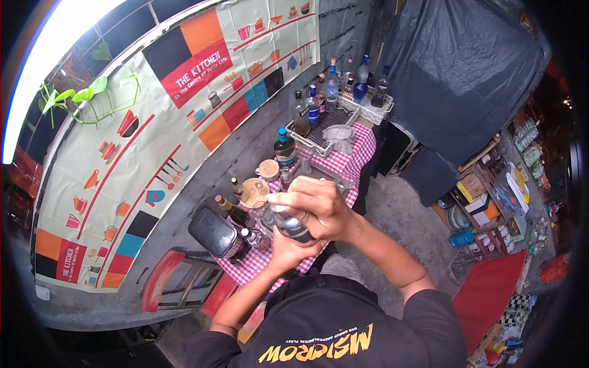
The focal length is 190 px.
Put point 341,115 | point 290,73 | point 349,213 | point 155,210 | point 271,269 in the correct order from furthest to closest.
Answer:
1. point 341,115
2. point 290,73
3. point 155,210
4. point 271,269
5. point 349,213

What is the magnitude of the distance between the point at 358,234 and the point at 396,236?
1.542 m

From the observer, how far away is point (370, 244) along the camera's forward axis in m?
0.304

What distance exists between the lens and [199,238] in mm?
618

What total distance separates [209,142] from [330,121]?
2.402 ft

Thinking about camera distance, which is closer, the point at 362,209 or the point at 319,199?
the point at 319,199

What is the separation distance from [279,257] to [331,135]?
691 millimetres

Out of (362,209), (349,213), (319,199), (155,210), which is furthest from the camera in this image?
(362,209)

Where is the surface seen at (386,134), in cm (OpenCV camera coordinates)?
(74.6, -35.4, 135.4)

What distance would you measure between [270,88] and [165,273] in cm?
97.5

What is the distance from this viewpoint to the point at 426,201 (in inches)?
61.78

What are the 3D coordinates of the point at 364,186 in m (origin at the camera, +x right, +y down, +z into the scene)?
(0.684, 0.077, 1.716)

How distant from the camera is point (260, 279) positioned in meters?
0.357

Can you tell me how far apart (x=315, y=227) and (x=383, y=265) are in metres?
0.181

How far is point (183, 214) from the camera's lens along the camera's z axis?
66.6 cm

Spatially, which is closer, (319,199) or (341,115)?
(319,199)

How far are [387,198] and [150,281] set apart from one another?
74.45 inches

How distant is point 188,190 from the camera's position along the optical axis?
638 millimetres

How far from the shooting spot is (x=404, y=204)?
161.2 cm

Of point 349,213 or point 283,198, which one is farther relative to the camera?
point 349,213

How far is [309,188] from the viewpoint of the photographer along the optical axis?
0.887 ft

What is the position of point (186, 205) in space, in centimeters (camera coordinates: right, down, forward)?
(-42.5, 10.7, 66.4)

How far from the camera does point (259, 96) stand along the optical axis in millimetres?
674
